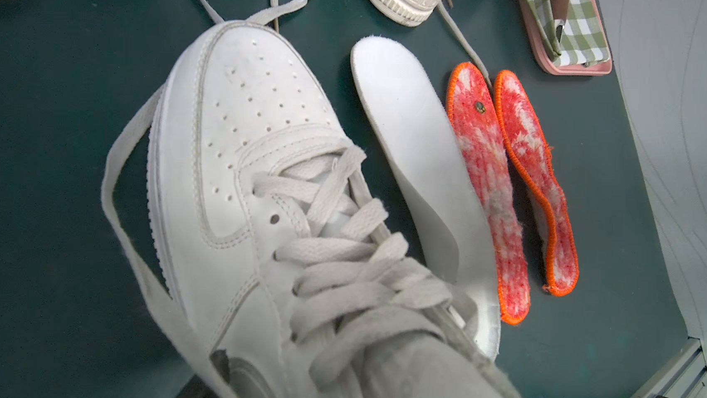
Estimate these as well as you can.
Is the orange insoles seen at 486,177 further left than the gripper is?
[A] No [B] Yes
A
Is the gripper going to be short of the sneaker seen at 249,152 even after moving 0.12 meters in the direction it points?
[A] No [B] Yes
A
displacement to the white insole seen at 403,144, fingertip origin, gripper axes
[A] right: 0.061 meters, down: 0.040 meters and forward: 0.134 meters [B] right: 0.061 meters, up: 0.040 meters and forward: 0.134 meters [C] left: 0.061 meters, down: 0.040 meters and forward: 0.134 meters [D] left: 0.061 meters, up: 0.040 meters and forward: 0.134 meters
B
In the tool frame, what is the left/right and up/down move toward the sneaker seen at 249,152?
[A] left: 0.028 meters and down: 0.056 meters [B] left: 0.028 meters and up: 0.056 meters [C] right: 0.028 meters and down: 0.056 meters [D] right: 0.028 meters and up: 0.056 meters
B
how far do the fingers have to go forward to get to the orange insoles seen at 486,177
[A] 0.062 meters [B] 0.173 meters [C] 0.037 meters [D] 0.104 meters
B
